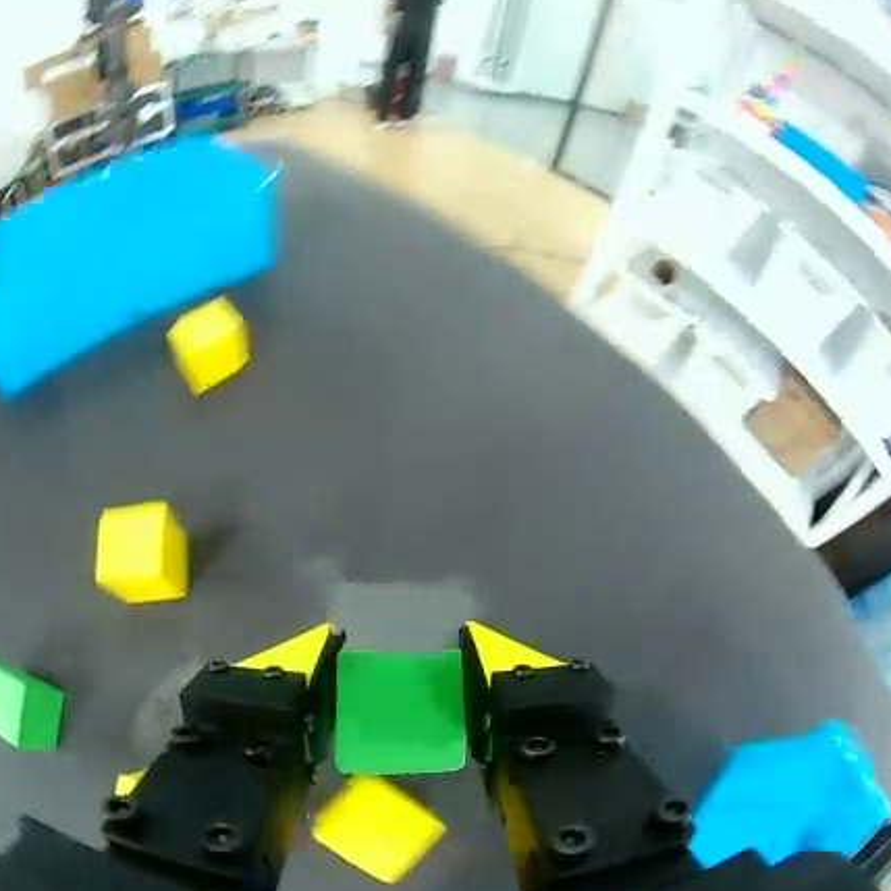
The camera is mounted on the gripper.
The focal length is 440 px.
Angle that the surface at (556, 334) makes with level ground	0 deg
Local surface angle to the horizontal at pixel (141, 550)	4 deg
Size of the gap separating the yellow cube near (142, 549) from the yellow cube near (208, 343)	83 millimetres
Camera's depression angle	54 deg
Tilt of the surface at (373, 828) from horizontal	2 deg
